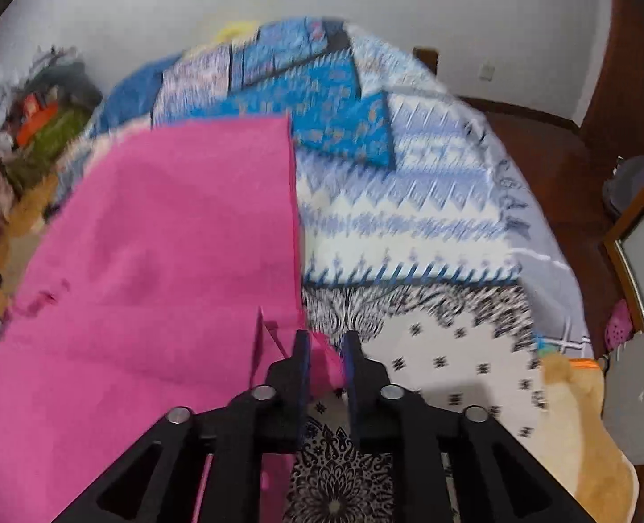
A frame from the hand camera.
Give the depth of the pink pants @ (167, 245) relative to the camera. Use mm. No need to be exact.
173

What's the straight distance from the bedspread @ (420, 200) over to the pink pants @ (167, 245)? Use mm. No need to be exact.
195

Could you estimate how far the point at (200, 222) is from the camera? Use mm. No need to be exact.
183

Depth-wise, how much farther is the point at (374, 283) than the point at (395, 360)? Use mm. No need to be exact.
35

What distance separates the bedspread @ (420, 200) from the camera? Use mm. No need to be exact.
208

